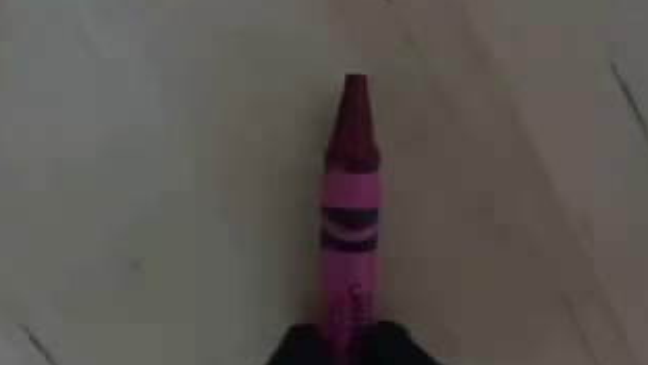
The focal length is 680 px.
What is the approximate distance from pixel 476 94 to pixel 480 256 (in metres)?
0.023

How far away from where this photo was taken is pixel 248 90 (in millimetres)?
98

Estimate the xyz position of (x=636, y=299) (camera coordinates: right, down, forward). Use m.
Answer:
(0.045, 0.017, 0.101)

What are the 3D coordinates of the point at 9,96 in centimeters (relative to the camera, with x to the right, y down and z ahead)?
(-4.8, -1.3, 10.0)

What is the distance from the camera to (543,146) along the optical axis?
0.097 m

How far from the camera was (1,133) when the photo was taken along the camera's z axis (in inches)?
4.01

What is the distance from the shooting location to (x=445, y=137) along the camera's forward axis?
9.8cm

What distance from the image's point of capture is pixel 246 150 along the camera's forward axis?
10.0 centimetres

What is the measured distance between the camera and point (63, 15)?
3.83 inches

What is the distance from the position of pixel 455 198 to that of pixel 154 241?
1.81 inches

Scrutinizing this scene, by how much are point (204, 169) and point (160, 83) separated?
1.4 cm

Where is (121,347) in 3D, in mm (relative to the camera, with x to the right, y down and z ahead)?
(-34, 27, 108)

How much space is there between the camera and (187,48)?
0.319 ft

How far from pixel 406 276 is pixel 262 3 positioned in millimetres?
45

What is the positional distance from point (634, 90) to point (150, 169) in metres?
0.069

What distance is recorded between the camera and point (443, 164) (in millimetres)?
98

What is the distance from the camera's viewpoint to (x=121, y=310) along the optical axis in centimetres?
10.7
